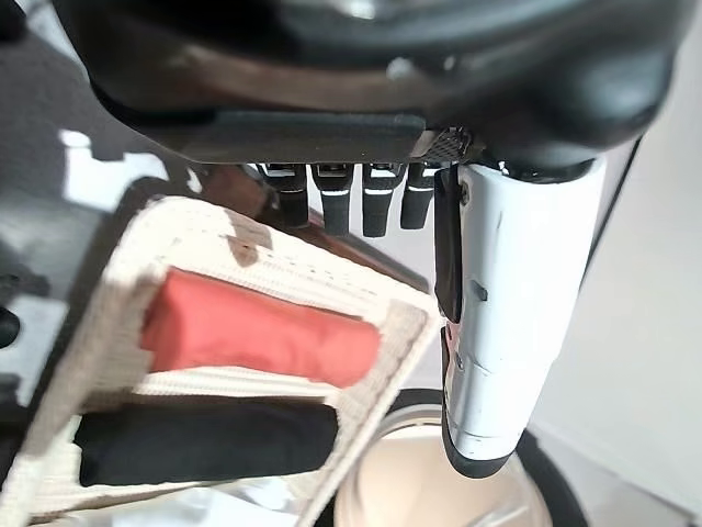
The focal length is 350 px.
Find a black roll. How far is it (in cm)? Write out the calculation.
Pixel: (208, 439)
Edge pixels: (78, 446), (337, 432)
Size in pixels = √((337 - 78)² + (446 - 432)²) = 259 px
Physical size ≈ 23.2 cm
Distance = focal length × physical size / size in pixels = 350 × 23.2 / 259 = 31.4 cm
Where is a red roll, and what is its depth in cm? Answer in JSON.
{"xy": [258, 328], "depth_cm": 29.3}
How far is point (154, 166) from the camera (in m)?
0.532
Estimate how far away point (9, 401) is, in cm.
48.3
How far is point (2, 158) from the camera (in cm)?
43.2
